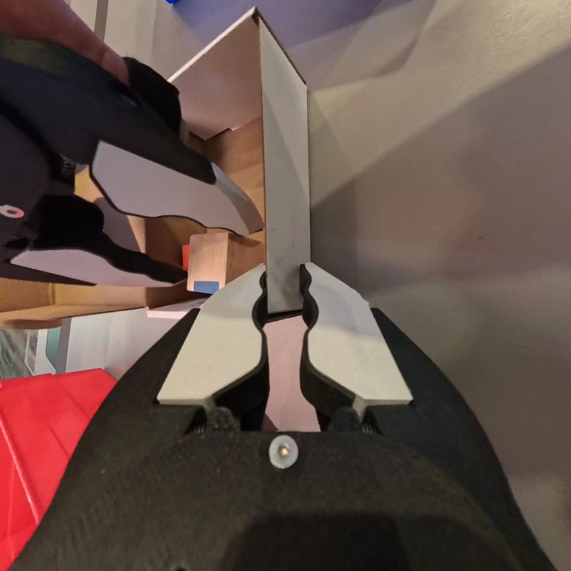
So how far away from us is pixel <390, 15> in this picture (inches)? 5.3 inches.
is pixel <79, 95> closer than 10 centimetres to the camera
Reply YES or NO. YES.
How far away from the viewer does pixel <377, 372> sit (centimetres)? 6.9 centimetres.
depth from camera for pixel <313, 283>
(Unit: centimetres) 10.8 centimetres.
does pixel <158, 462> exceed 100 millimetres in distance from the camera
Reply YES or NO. NO.
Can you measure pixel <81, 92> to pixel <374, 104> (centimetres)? 14.0 centimetres.
